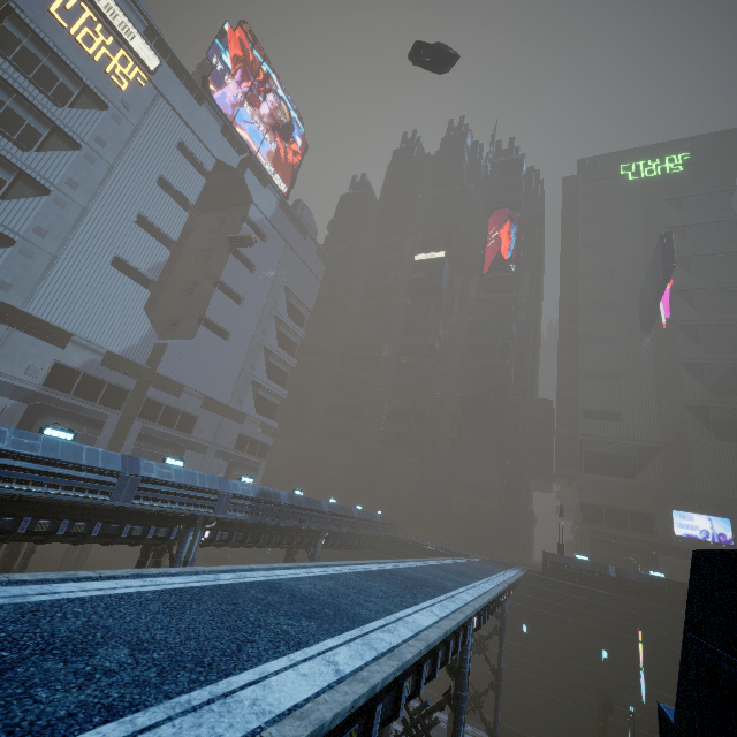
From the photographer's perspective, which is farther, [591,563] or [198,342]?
[198,342]

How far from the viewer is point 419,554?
1569 inches

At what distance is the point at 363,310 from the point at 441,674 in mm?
59089

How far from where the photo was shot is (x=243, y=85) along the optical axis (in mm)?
55062

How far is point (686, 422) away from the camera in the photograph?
156 ft

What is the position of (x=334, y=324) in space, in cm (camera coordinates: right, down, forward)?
(-727, -948, 7881)

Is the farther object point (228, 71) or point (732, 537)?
point (228, 71)

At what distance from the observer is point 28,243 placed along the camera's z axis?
109ft

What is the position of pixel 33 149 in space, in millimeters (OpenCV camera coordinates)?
(-30781, -20185, 33906)

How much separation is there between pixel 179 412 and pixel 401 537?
3201cm

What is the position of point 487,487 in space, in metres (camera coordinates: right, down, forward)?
(17.34, 17.34, 53.62)

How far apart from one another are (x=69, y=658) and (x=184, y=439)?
4975 cm

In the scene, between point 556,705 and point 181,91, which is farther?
point 181,91

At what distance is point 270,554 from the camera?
46.9 meters

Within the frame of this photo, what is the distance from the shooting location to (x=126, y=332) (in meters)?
41.1

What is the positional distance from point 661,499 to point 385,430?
37901mm

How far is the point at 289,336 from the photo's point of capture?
220 feet

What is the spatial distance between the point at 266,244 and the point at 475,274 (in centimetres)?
3831

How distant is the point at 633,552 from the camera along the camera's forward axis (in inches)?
1742

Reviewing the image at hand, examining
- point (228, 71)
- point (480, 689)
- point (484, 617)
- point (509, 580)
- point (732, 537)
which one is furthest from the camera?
point (228, 71)

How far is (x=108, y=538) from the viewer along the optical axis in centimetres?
1666

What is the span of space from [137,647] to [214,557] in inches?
1985

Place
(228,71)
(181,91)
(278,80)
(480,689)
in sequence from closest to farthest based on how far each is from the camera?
(480,689) < (181,91) < (228,71) < (278,80)
